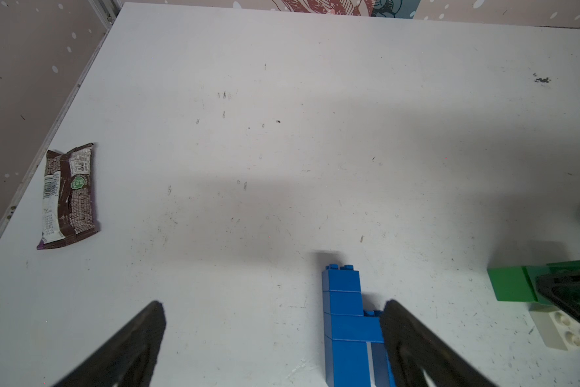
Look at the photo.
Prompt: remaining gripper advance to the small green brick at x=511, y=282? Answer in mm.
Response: About 101 millimetres, forward only.

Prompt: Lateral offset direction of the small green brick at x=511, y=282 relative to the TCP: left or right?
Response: The answer is right.

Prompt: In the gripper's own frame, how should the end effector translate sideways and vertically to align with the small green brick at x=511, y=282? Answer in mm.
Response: It's 250 millimetres to the right and 102 millimetres down.

